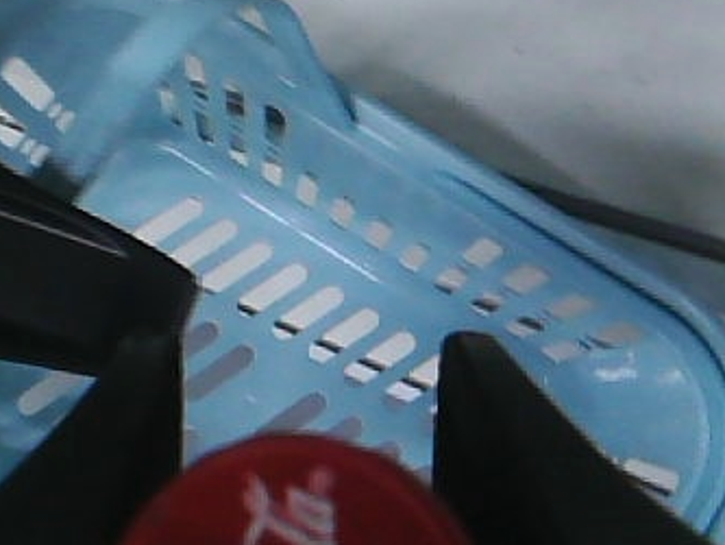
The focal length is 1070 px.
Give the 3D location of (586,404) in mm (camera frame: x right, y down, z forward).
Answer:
(69, 40, 346)

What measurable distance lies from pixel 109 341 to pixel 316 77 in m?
0.108

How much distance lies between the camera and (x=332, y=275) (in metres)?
0.399

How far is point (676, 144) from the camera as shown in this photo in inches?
14.15

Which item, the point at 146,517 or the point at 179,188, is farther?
the point at 179,188

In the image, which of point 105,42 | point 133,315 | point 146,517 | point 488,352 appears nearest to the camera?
point 146,517

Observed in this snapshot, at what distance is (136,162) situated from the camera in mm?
411

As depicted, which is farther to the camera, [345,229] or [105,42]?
[345,229]

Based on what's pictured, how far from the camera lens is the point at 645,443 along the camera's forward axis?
32.6 cm

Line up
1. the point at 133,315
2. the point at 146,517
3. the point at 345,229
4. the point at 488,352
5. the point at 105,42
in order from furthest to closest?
the point at 345,229, the point at 105,42, the point at 133,315, the point at 488,352, the point at 146,517

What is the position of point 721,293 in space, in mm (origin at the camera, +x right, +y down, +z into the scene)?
(111, 6, 346)

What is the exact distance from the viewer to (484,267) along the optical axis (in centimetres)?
34.2

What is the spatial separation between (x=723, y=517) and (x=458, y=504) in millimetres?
222

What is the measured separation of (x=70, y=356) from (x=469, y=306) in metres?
0.188

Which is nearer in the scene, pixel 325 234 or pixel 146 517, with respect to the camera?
pixel 146 517

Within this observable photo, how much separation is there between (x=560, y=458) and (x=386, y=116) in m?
0.209

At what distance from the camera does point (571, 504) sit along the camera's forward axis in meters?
0.083

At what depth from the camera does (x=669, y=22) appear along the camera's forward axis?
1.226 feet

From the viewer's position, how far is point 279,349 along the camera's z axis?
0.404 meters

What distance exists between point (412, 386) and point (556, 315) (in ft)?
0.240

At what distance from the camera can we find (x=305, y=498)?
0.276 feet

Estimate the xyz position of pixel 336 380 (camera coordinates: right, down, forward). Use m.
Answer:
(-0.010, 0.039, 0.398)
